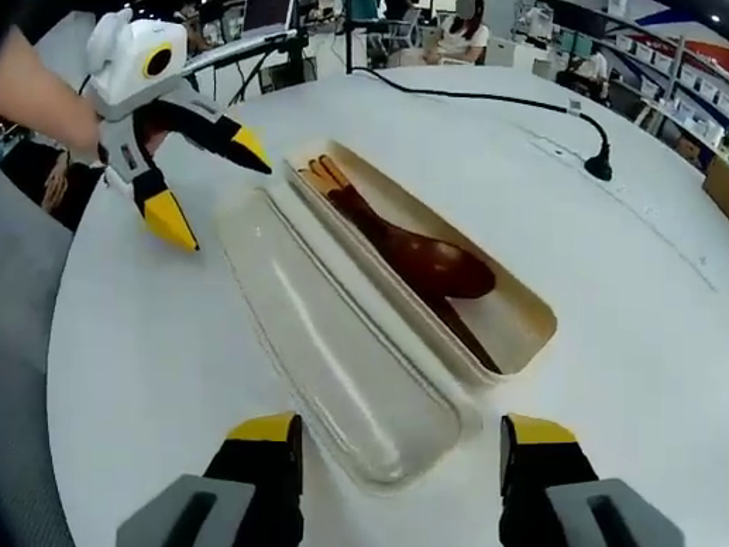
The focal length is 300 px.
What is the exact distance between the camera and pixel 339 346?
14.7 cm

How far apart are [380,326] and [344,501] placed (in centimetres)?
8.9

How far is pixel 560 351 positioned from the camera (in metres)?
0.133

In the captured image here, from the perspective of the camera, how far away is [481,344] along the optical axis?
0.127 m

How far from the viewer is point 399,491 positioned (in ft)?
0.328

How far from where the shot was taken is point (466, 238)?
0.520 feet

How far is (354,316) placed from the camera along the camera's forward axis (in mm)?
158

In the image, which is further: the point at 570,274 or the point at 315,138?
the point at 315,138

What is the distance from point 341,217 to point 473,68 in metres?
0.777

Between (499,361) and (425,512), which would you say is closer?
(425,512)

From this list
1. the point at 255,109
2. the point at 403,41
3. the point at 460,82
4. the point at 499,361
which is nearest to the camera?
the point at 499,361

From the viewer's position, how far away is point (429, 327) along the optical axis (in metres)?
0.137

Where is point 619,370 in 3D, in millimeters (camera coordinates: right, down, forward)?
(147, 56, 119)

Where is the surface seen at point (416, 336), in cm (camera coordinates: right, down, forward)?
(2.6, 3.2, 14.8)

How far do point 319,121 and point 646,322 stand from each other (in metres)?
0.405

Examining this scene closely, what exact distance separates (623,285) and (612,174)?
214 mm

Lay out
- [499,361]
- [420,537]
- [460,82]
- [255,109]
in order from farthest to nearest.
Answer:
1. [460,82]
2. [255,109]
3. [499,361]
4. [420,537]

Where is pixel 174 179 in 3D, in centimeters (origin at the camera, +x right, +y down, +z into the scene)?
(-23.1, -11.3, 29.3)

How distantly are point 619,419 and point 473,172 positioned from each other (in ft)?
0.755

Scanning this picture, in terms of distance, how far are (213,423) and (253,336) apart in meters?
0.053

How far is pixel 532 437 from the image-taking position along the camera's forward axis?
0.242 ft

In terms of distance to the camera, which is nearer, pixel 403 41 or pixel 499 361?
pixel 499 361

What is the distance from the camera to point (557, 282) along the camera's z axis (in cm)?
16.4
